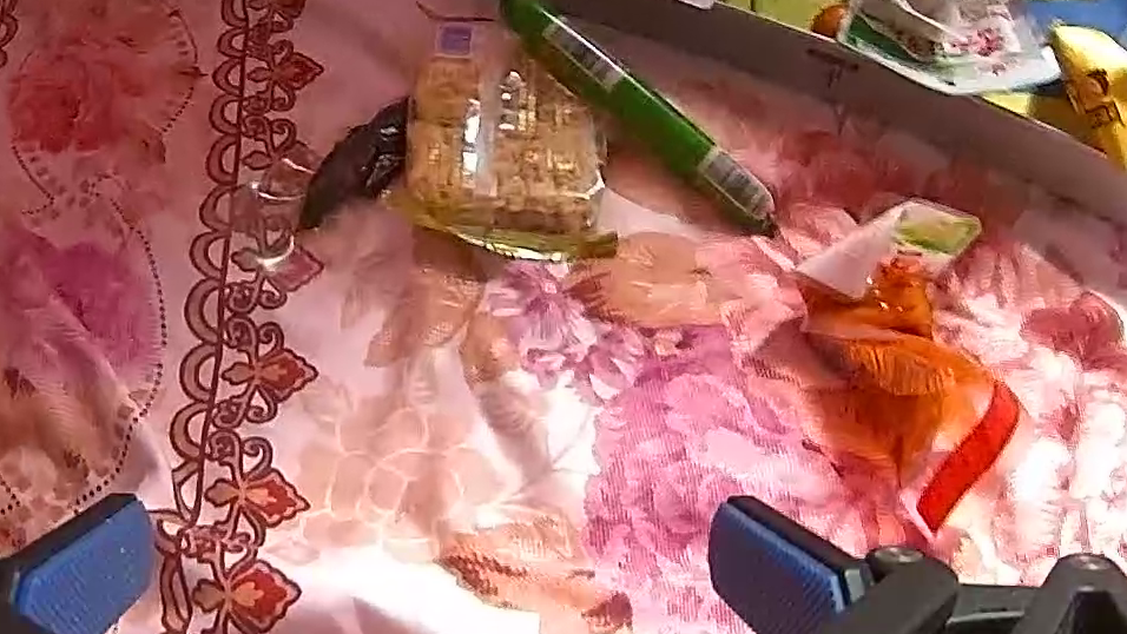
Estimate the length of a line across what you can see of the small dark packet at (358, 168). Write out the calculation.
Real span ≈ 6.2 cm
Edges: (300, 228), (407, 120)
Span in the image = √((407 − 300)² + (228 − 120)²) = 152 px
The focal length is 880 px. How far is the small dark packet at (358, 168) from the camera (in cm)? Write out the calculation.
Depth = focal length × real span / span in the image = 880 × 6.2 / 152 = 35.9 cm
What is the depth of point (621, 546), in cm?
26.1
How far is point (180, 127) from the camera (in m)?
0.37
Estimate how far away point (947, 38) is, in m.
0.31
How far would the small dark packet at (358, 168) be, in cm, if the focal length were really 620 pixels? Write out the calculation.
Depth = focal length × real span / span in the image = 620 × 6.2 / 152 = 25.3 cm
